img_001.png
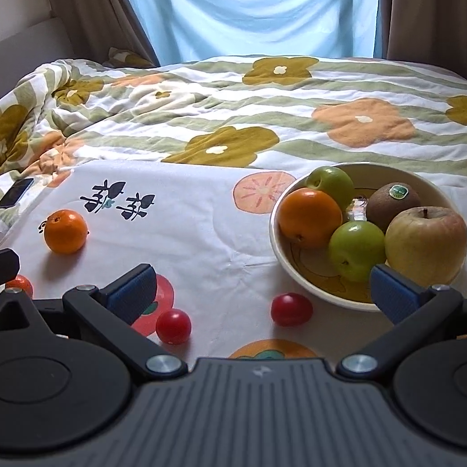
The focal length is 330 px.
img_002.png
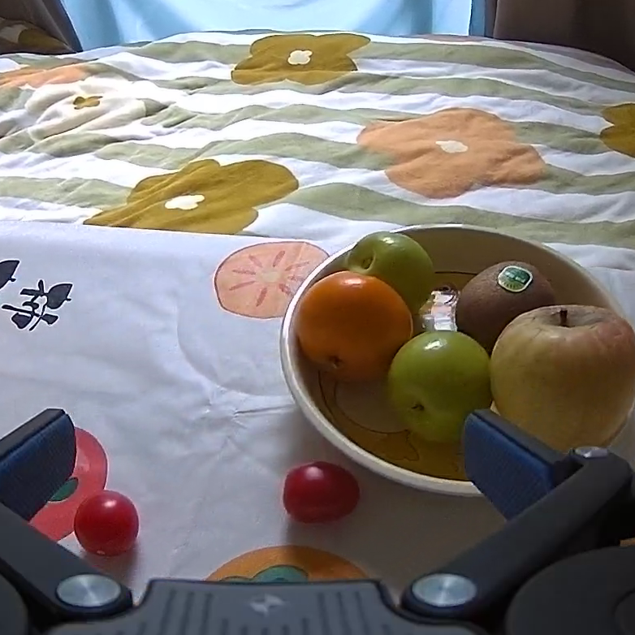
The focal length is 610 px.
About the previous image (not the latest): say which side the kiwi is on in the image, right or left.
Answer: Right.
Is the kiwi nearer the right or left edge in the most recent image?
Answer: Right.
